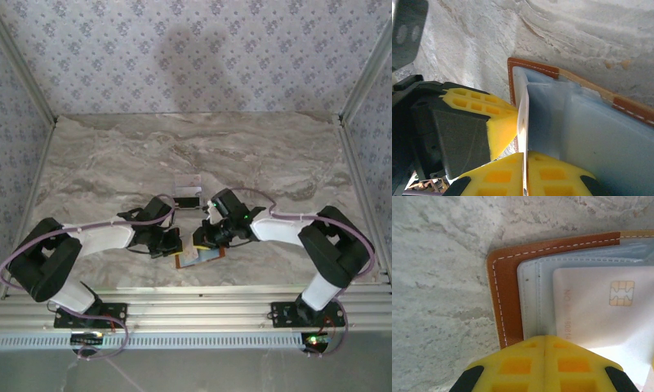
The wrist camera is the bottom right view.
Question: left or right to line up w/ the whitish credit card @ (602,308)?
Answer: Right.

